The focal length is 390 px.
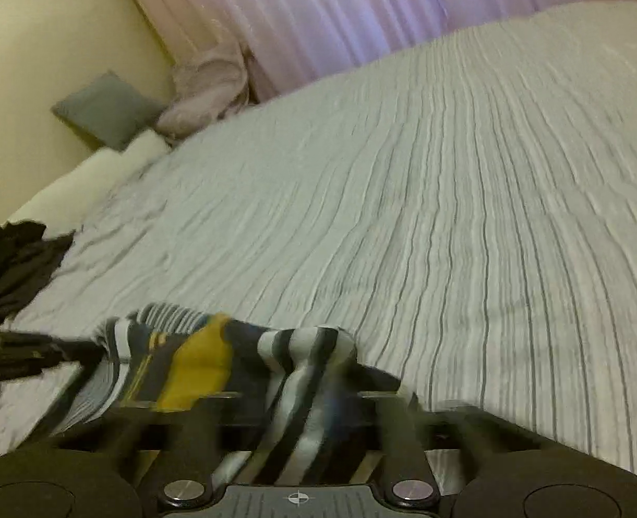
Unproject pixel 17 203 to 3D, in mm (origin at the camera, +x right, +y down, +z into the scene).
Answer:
(-1161, -240, 1180)

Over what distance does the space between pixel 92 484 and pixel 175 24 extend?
7.947ft

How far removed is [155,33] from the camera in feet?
6.299

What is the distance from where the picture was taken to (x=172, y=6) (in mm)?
1787

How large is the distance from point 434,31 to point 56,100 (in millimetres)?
1781

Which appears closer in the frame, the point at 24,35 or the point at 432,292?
the point at 432,292

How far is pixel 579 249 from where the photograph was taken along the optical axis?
241 mm

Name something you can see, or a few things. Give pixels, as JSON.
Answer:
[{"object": "white bed", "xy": [456, 215]}]

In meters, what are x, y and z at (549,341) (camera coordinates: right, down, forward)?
(0.139, 0.047, 0.200)

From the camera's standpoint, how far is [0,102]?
44.48 inches

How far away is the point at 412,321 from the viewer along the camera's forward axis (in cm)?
26.7

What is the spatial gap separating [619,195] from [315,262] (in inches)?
11.70

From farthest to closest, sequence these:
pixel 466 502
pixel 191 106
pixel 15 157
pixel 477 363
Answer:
1. pixel 191 106
2. pixel 15 157
3. pixel 477 363
4. pixel 466 502

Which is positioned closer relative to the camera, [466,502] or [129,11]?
[466,502]

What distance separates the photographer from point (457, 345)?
23.3 cm

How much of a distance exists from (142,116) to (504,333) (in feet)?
6.178

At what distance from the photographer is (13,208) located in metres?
1.166

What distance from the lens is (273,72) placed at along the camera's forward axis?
196.5cm
